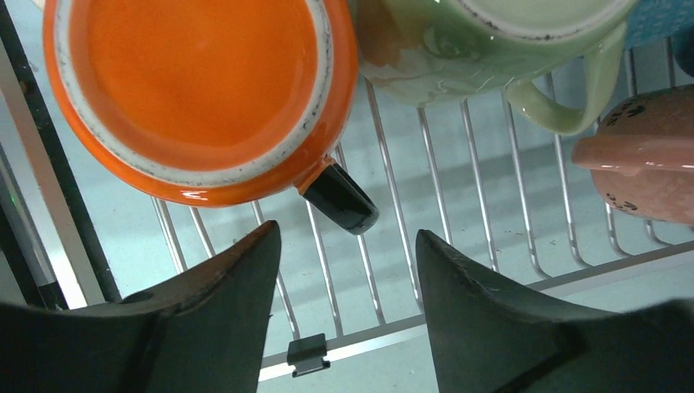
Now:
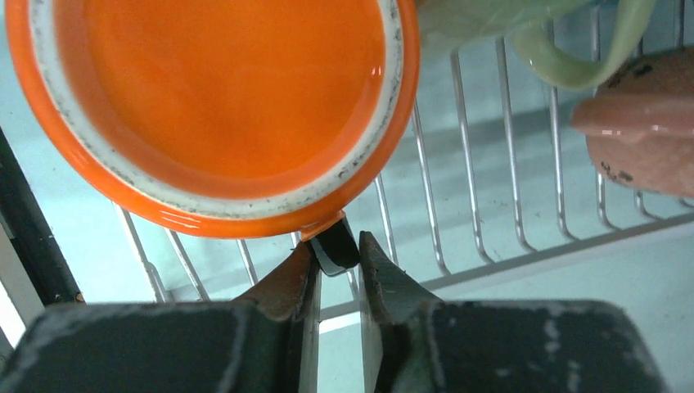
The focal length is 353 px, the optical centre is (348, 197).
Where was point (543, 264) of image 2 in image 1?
[557, 289]
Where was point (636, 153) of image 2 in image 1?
[636, 185]
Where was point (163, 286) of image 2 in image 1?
hidden
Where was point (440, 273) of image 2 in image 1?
hidden
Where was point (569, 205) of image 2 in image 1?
[581, 234]
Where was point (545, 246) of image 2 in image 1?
[559, 272]
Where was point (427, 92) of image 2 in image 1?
[441, 132]
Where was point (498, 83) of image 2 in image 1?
[506, 122]
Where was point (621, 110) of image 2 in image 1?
[617, 148]
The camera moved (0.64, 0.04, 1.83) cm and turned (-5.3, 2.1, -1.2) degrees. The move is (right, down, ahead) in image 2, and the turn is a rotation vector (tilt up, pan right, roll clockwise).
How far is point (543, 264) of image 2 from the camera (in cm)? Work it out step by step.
Same point in image 1: (557, 289)
Lens distortion: small
Corrected for the turn = (557, 289) rotated by (5.3, -2.1, 1.2) degrees = (534, 257)
Parallax in x = 534 - 543 = -9 px, too small to triangulate
Depth ~ 16.7 cm
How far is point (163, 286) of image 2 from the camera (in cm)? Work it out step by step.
Same point in image 1: hidden, so can't triangulate
Depth ~ 21.3 cm
